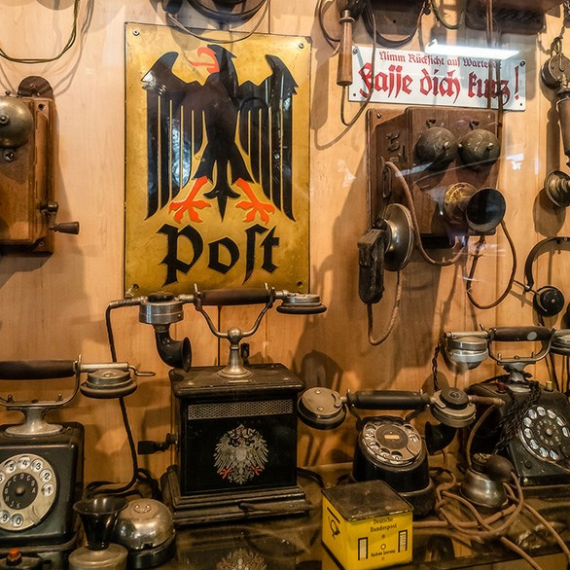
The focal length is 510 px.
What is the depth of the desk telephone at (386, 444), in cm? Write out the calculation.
Opposite edges: (299, 418), (475, 418)
Actual size parallel to the image plane: about 24.0 cm
Size in the image = 475 - 299 = 176 px
Depth = focal length * actual size / size in the image = 510 * 24.0 / 176 = 69.5 cm
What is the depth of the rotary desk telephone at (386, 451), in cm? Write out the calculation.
Opposite edges: (298, 415), (475, 415)
Actual size parallel to the image plane: about 24.2 cm
Size in the image = 475 - 298 = 177 px
Depth = focal length * actual size / size in the image = 510 * 24.2 / 177 = 69.7 cm
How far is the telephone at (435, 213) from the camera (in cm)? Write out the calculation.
Opposite edges: (379, 110), (379, 345)
Actual size parallel to the image plane: about 33.3 cm
Size in the image = 345 - 110 = 235 px
Depth = focal length * actual size / size in the image = 510 * 33.3 / 235 = 72.3 cm
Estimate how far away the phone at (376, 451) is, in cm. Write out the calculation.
Opposite edges: (298, 417), (476, 417)
Actual size parallel to the image plane: about 24.2 cm
Size in the image = 476 - 298 = 178 px
Depth = focal length * actual size / size in the image = 510 * 24.2 / 178 = 69.3 cm
